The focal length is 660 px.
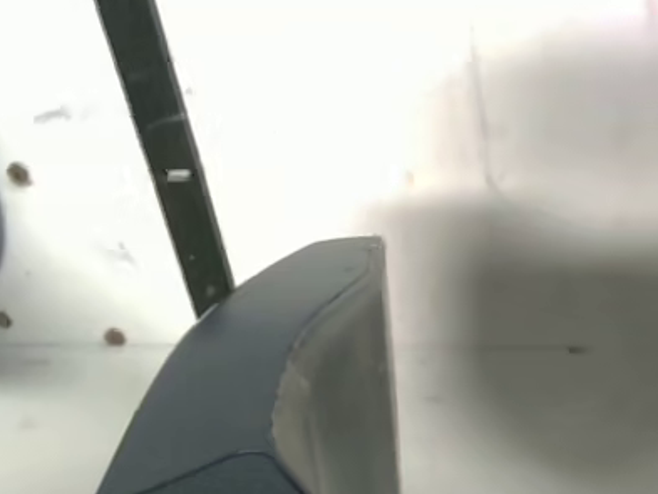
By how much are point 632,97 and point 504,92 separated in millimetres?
34

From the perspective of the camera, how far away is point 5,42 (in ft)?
0.727

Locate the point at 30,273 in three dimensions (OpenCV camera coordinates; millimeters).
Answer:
(-115, 11, 262)

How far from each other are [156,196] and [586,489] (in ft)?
0.629

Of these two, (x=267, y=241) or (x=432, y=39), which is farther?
(x=267, y=241)

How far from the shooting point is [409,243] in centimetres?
21.3

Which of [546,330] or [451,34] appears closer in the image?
[451,34]

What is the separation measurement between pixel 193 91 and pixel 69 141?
2.03 inches

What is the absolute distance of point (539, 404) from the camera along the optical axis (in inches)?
8.88

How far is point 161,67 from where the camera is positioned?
0.211 metres

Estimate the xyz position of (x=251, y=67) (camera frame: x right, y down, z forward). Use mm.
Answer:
(-23, -53, 203)

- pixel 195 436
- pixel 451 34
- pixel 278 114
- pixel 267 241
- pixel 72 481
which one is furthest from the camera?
pixel 72 481

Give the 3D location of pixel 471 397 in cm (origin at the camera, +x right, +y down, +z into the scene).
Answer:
(5.2, 5.5, 23.2)

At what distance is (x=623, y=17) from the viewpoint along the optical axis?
169 mm

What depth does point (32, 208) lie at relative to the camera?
0.812 ft

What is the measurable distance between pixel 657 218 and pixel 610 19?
0.058 m

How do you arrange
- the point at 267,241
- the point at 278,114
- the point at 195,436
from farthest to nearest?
the point at 267,241
the point at 278,114
the point at 195,436

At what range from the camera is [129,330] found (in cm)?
26.1

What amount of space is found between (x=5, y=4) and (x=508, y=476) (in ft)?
0.777

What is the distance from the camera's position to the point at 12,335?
28.0cm

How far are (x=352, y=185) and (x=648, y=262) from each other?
0.095 metres

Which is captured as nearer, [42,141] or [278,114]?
[278,114]

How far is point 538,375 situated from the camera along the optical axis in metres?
0.221
